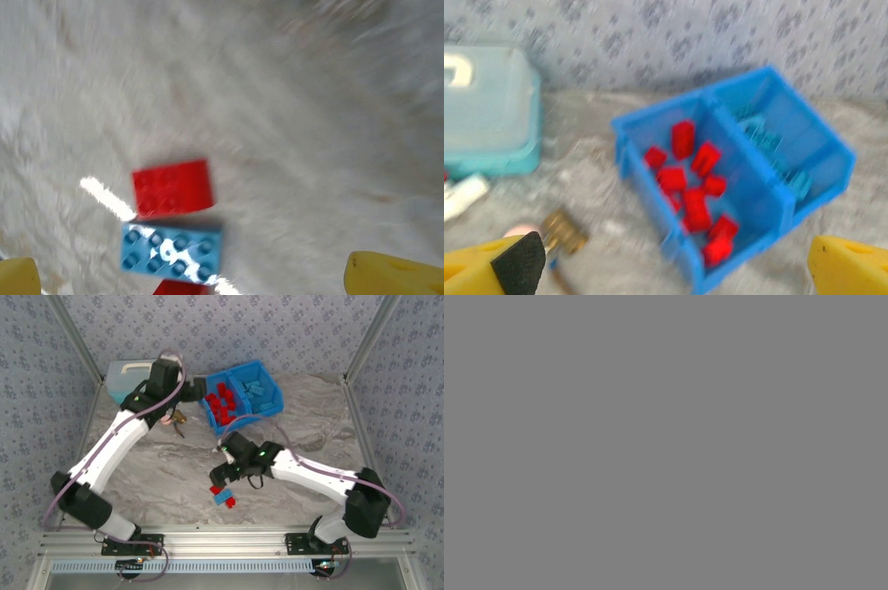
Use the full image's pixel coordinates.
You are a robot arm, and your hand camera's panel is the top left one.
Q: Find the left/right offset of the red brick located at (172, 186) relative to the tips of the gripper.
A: 0.4 in to the left.
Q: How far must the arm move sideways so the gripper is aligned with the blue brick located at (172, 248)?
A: 0.4 in to the left.
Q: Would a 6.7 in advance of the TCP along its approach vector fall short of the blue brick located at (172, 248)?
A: No.
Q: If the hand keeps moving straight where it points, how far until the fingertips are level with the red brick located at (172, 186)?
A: 3.8 in.
